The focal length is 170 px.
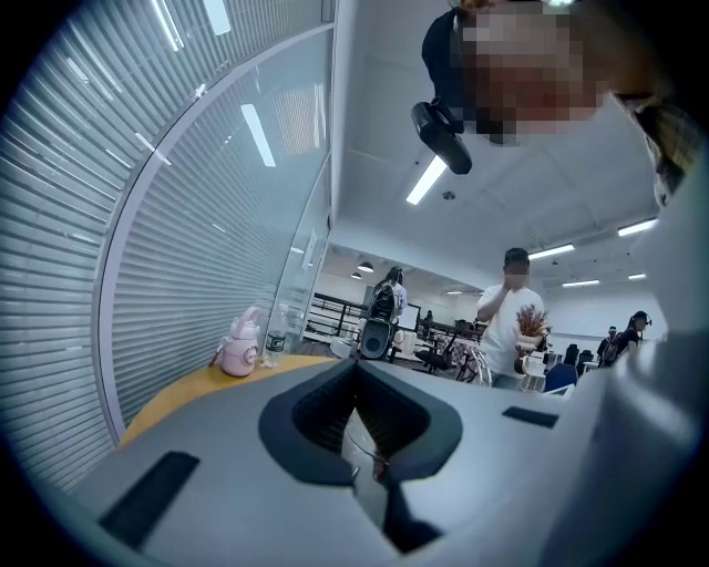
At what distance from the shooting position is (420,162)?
250.8 centimetres

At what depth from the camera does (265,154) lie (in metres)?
0.558

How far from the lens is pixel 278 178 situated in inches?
29.39

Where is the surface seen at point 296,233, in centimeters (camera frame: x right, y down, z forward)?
(-47.6, -39.3, 128.9)

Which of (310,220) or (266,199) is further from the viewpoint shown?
(310,220)

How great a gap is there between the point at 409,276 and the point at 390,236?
1787 millimetres

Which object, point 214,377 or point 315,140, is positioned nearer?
point 214,377

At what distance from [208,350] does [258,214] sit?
2.102 feet

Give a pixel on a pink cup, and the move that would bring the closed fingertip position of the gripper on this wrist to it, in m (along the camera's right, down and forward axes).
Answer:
(237, 351), offset (-0.340, 0.146, 0.287)

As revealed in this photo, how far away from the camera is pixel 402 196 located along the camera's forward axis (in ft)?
11.461

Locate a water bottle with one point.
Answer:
(275, 338)

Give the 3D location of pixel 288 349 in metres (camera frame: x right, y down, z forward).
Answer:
(-0.928, 0.951, 2.153)

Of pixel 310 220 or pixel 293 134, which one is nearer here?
pixel 293 134

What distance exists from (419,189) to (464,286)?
316.8 cm

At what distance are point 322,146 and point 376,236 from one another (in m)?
2.602

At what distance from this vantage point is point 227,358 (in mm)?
388

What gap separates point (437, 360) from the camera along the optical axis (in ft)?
7.716

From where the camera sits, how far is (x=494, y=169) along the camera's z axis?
6.769ft

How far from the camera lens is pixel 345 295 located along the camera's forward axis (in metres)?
5.162
